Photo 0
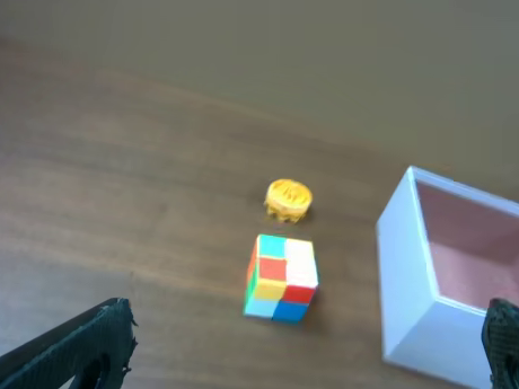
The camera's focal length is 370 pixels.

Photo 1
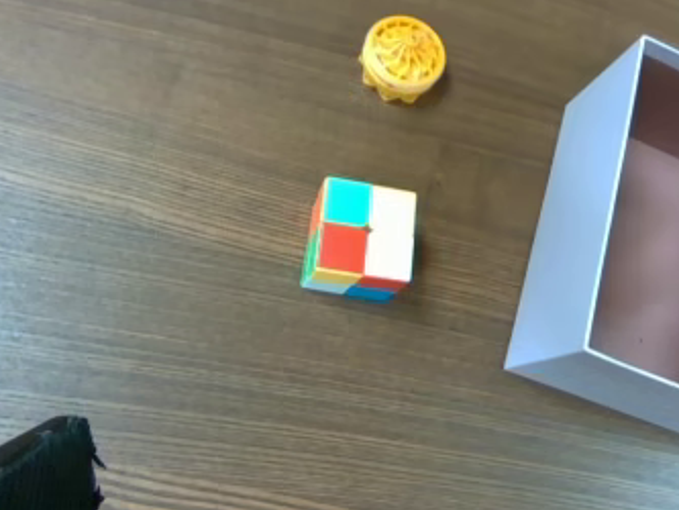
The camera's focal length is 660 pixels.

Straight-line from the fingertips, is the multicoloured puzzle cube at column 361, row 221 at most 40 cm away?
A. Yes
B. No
A
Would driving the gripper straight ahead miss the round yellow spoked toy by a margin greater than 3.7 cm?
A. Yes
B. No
B
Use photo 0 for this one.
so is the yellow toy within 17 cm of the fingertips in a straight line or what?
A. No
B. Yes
A
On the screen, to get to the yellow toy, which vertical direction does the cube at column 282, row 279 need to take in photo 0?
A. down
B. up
B
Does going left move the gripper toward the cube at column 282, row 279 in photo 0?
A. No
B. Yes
B
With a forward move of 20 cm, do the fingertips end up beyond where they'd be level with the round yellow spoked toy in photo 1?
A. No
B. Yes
A
